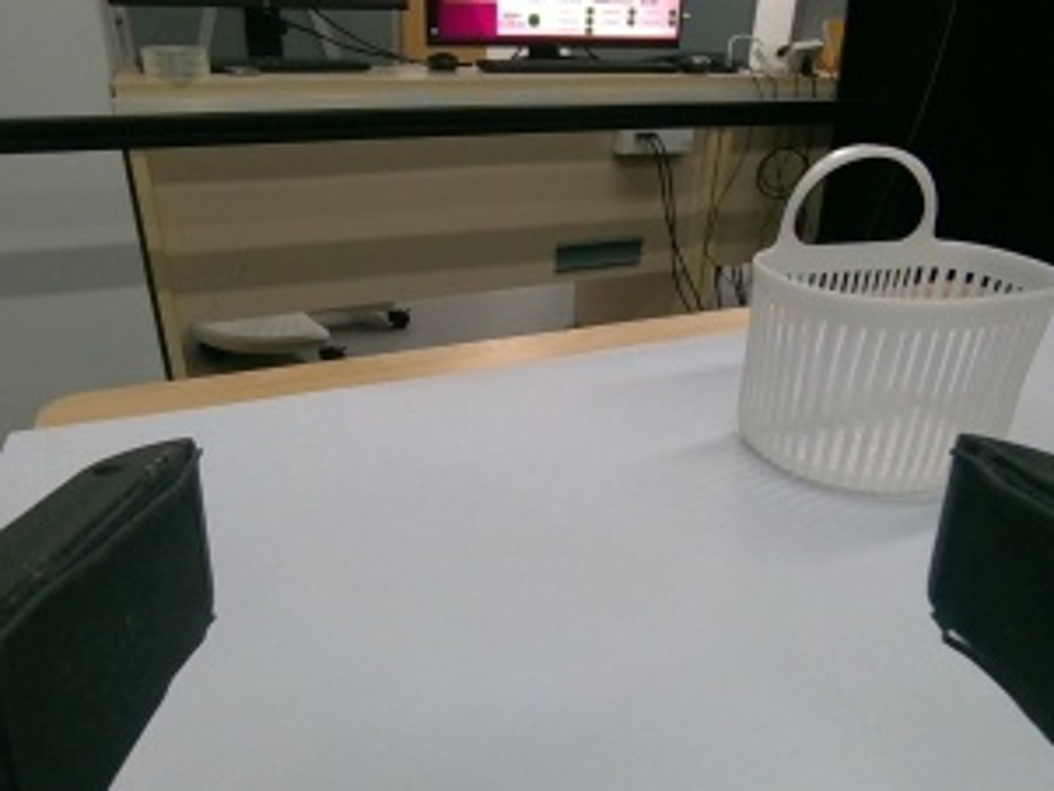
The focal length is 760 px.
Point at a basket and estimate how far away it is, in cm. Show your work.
Pixel: (898, 323)
Opposite edges: (755, 276), (1023, 380)
Size in pixels = sqrt((1023 - 755)^2 + (380 - 276)^2) = 287 px
True size: about 12.4 cm
Depth = focal length * true size / size in pixels = 760 * 12.4 / 287 = 32.8 cm
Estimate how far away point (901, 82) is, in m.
1.34
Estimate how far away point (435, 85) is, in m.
1.37
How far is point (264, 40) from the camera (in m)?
1.67
